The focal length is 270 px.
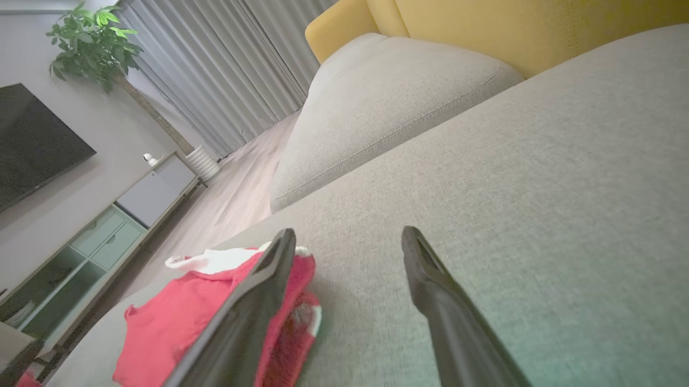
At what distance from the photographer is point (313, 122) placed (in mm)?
706

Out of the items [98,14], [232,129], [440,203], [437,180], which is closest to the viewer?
[440,203]

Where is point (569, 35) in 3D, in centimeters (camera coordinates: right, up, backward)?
(32.9, 26.4, -36.9)

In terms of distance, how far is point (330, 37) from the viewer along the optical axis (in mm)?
2343

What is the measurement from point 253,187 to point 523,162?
6.425 ft

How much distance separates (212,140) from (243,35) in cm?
145.7

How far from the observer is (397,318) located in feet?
0.503

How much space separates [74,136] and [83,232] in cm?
101.8

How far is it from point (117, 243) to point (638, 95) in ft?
8.495

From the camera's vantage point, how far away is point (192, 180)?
2.814 metres

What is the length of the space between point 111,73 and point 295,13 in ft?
6.735

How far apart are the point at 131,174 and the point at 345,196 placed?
3.108 metres

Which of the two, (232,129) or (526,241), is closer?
(526,241)

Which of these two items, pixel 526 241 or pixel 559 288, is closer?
pixel 559 288

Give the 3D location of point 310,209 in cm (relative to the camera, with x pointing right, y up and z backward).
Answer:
(-4.2, 0.7, -32.3)

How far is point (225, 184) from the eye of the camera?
255.7 cm

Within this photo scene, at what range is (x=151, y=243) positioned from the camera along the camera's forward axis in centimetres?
246.2

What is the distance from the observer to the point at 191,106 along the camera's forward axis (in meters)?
3.530

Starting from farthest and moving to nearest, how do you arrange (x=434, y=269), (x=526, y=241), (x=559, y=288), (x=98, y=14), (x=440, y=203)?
1. (x=98, y=14)
2. (x=440, y=203)
3. (x=526, y=241)
4. (x=559, y=288)
5. (x=434, y=269)

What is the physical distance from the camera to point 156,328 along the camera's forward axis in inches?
10.87

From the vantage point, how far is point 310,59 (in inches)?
126.91

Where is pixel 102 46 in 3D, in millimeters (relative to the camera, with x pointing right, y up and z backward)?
(-2289, 1593, -2366)

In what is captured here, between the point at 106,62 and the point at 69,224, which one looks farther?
the point at 106,62
